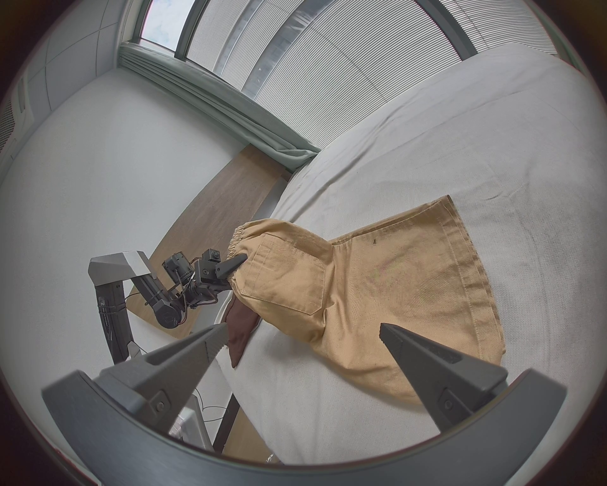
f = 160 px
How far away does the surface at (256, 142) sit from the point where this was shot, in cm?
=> 115.1cm
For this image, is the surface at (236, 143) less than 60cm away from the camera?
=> nope
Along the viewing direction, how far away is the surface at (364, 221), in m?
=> 0.348m
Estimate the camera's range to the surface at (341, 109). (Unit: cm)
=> 90.4cm
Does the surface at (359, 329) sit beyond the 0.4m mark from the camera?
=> nope
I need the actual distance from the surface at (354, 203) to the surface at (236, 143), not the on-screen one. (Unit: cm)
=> 128.3cm
